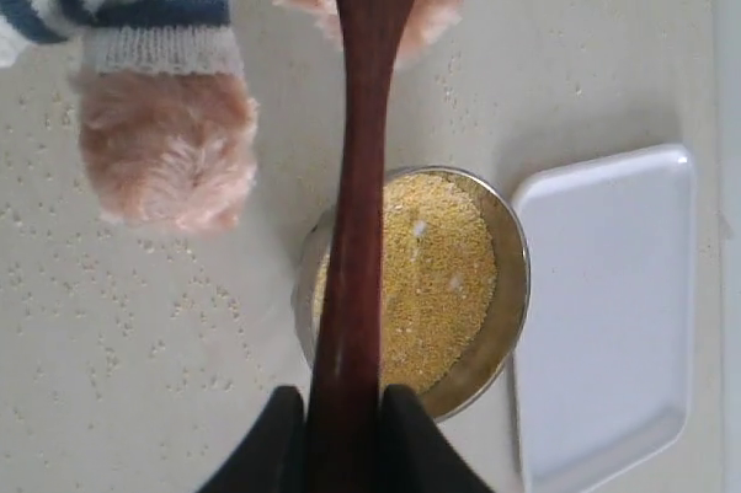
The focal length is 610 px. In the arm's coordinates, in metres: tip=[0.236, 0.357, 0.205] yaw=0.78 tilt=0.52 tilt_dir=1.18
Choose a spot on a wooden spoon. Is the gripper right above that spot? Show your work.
Wooden spoon: pixel (356, 232)
Spot straight below the gripper: (138, 270)
Error right in the picture ≈ 0.001 m
Error up in the picture ≈ 0.040 m
Picture right, in the arm's axes = (cos(yaw), sin(yaw)) = (cos(0.78), sin(0.78)) = (0.711, 0.703)
Picture up, in the arm's axes = (-sin(yaw), cos(yaw)) = (-0.703, 0.711)
Move = error right × picture right + error up × picture up = 0.001 × (0.711, 0.703) + 0.040 × (-0.703, 0.711) = (-0.027, 0.029) m
Target = tip + move = (0.236, 0.357) + (-0.027, 0.029) = (0.209, 0.386) m
Length of the move = √((-0.027)² + 0.029²) = 0.040 m
Lined up (within 0.02 m)? 0.040 ≥ 0.02, so no
